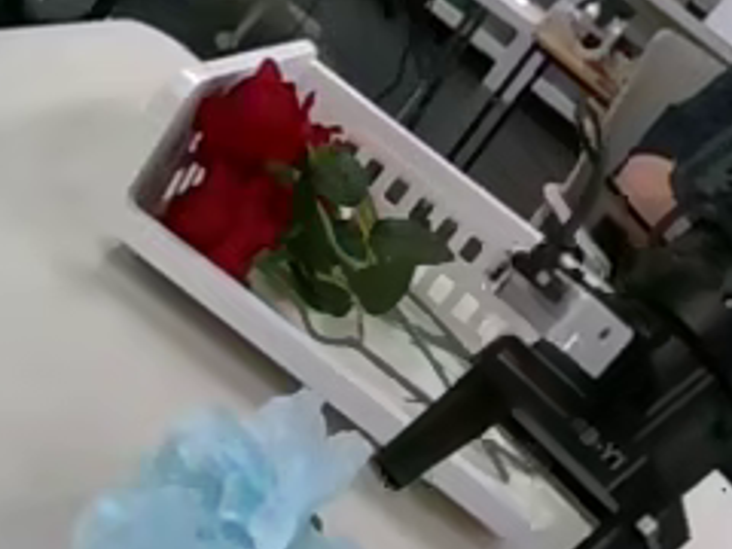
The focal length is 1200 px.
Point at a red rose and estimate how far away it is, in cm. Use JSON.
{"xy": [233, 221], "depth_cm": 74.1}
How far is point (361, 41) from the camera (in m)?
4.307
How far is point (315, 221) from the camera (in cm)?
77.3
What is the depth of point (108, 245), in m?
0.751
